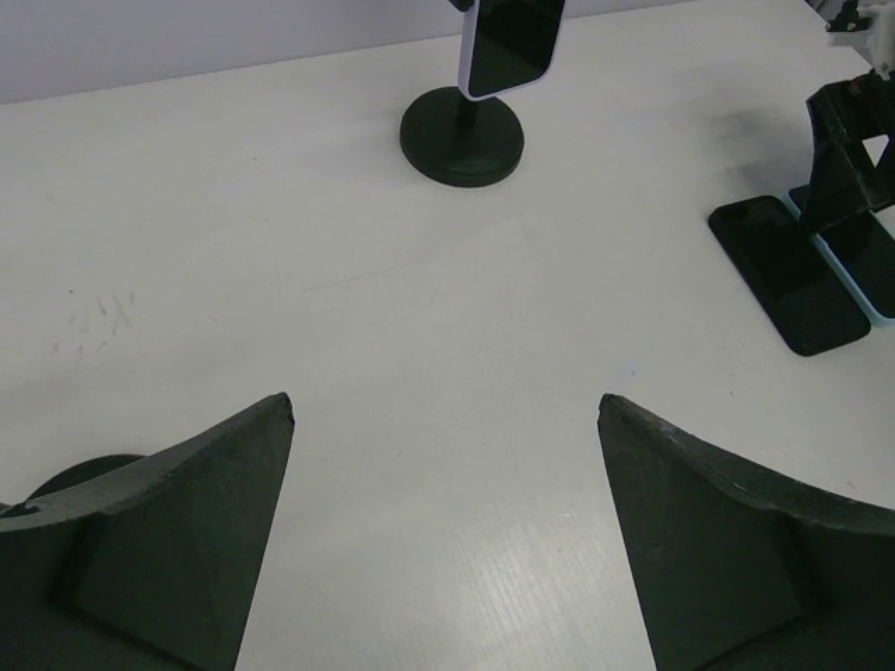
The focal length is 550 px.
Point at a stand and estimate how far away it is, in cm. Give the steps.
Position in the image: (464, 143)
Edges: (401, 122), (520, 155)
Size in the image = sqrt((520 - 401)**2 + (155 - 122)**2) = 123 px
Actual size ~ 10.8 cm
Distance from the camera = focal length * actual size / size in the image = 550 * 10.8 / 123 = 48.3 cm
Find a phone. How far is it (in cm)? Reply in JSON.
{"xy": [511, 35], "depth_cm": 35.5}
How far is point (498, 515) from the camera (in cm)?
35.5
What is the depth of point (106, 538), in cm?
7.0
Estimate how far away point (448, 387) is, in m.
0.390
